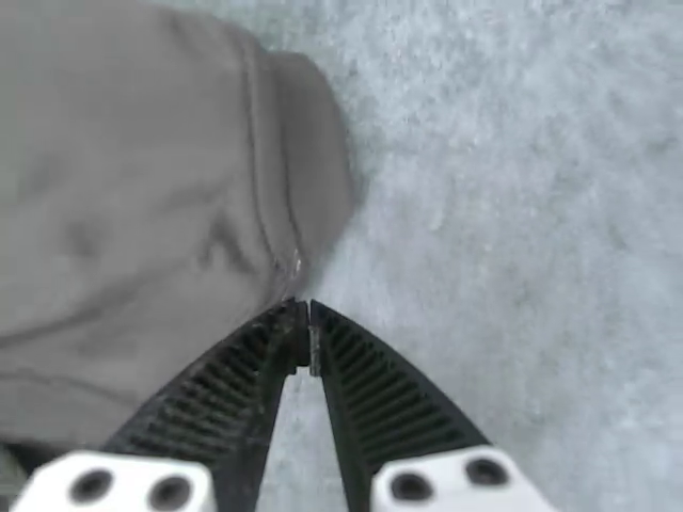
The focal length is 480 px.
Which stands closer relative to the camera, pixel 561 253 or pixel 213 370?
pixel 213 370

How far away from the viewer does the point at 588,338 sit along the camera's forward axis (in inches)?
6.60

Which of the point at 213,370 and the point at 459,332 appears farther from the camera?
the point at 459,332

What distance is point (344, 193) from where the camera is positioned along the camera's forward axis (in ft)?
0.46

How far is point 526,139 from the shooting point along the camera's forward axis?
142 millimetres

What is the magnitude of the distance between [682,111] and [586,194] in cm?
3.5

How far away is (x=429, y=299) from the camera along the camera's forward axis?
158mm

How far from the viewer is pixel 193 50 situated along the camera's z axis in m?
0.12

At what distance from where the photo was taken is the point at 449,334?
0.16 metres

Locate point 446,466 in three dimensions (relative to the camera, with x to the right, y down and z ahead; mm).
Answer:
(17, 34, 76)

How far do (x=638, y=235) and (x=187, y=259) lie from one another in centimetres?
14.0

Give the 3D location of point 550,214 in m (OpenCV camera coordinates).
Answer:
(0.066, -0.011, 0.151)

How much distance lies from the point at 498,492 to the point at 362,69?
4.18 inches

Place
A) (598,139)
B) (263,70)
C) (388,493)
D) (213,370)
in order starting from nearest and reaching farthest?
(388,493) → (213,370) → (263,70) → (598,139)

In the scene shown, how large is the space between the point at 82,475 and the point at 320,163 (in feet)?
0.30

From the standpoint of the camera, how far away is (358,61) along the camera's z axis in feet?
0.43

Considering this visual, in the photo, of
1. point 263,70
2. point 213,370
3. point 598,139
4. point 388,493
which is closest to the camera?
point 388,493

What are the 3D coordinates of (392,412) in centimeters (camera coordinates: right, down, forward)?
(1.1, 3.1, 9.1)

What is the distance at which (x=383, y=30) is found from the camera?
0.427 feet

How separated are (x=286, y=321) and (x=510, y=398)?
0.323 ft

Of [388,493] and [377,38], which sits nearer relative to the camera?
[388,493]

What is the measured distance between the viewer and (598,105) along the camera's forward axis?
14.0 centimetres

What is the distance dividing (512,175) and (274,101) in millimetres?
73
